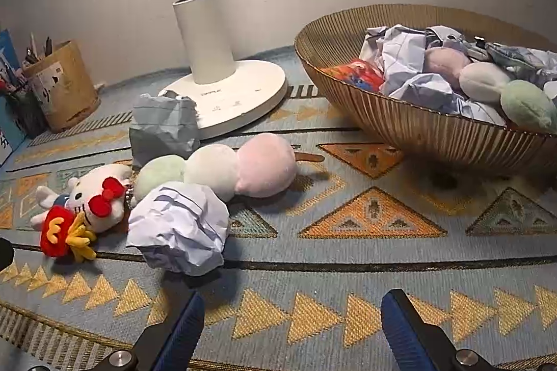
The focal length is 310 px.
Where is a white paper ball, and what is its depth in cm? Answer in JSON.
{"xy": [180, 227], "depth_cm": 14.1}
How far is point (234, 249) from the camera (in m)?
0.183
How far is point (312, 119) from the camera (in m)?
0.265
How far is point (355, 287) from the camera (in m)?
0.155
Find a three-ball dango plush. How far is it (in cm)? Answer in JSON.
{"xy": [218, 168], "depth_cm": 19.4}
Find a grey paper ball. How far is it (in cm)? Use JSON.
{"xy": [164, 130], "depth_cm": 21.8}
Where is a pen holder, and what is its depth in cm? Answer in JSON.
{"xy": [60, 84], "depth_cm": 32.9}
